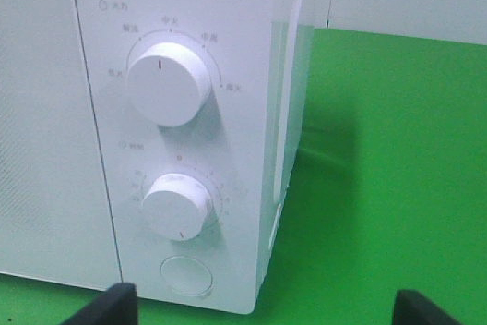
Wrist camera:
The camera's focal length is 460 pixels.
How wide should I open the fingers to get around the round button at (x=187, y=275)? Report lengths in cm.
3.3cm
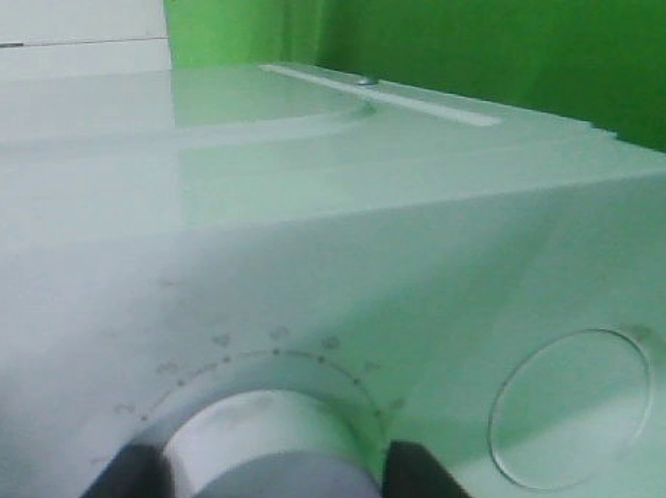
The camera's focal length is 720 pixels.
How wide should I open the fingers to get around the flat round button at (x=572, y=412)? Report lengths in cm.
3.3cm
